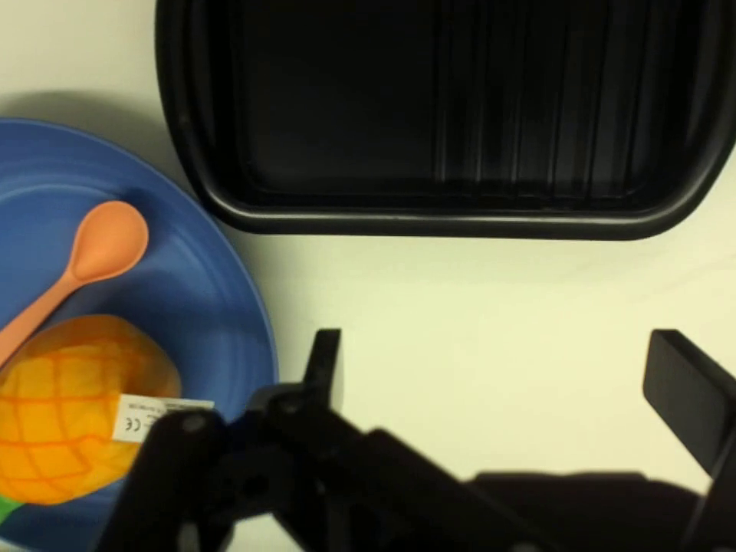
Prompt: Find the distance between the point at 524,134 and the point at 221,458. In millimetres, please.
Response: 225 millimetres.

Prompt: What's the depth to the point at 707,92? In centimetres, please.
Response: 24.3 centimetres.

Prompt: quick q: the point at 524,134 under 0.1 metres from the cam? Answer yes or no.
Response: No.

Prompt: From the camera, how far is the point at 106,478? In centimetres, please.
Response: 28.5 centimetres.

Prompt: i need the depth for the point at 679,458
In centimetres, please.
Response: 32.0 centimetres.

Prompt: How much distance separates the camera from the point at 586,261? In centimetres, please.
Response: 29.7 centimetres.

